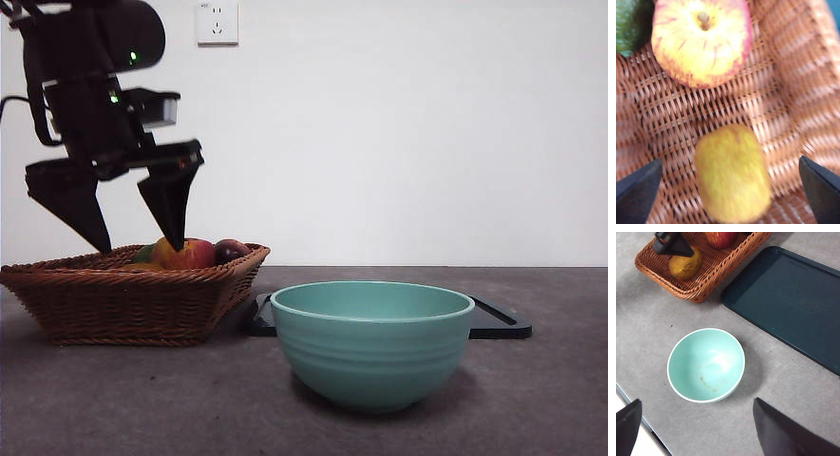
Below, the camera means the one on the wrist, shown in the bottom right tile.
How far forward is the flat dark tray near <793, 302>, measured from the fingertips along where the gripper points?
Close to 29.5 centimetres.
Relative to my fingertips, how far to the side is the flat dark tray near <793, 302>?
Close to 16.8 centimetres right.
